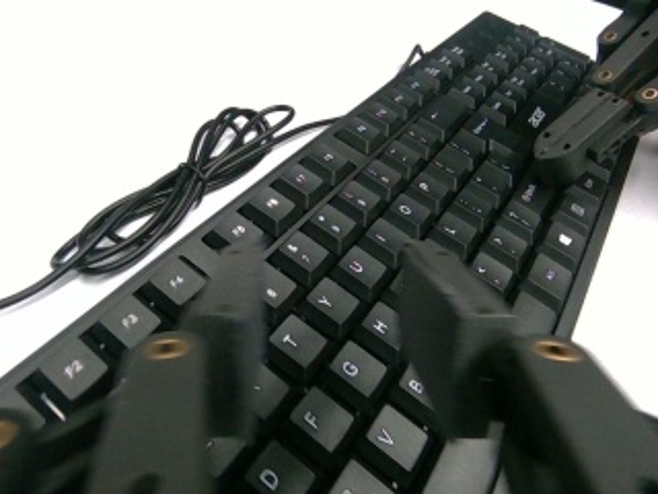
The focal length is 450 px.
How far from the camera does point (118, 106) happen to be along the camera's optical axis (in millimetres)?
219

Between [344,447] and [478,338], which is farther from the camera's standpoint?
[344,447]

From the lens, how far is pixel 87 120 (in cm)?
20.8

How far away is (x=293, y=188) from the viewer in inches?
6.82

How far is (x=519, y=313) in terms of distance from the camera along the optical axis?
0.160 metres

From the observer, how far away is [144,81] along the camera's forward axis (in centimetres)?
23.7

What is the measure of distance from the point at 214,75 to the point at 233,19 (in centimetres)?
7.3

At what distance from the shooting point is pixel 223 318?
0.072m

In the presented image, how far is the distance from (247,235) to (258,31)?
19.9 cm

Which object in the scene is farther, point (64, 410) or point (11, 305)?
point (11, 305)

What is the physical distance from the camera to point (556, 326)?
169 mm

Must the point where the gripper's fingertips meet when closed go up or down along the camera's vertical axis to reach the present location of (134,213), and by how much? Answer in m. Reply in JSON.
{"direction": "up", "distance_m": 0.020}

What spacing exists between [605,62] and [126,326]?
23.1cm

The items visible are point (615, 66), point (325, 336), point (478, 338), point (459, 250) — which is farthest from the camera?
point (615, 66)

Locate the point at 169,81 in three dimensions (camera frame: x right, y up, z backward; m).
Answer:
(-0.089, 0.093, -0.241)

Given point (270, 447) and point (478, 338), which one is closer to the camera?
point (478, 338)

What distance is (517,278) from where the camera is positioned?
0.177 meters

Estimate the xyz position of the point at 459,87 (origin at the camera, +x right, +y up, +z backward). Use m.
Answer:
(0.071, 0.088, -0.251)

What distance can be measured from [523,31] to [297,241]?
0.879ft

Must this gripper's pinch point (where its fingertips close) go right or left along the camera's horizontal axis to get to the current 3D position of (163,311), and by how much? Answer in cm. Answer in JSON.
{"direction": "left", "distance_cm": 5.2}

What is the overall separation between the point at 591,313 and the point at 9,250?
0.757ft

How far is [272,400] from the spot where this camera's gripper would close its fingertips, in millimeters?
41

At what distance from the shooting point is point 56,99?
21.3 cm

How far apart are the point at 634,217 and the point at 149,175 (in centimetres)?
24.2

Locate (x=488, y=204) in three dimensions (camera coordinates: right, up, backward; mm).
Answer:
(67, 18, -194)

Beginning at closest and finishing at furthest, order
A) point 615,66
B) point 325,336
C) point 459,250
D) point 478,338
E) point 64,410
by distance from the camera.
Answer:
1. point 478,338
2. point 64,410
3. point 325,336
4. point 459,250
5. point 615,66

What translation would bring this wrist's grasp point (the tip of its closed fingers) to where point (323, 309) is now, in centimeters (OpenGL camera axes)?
(-0.3, -1.4, -3.0)
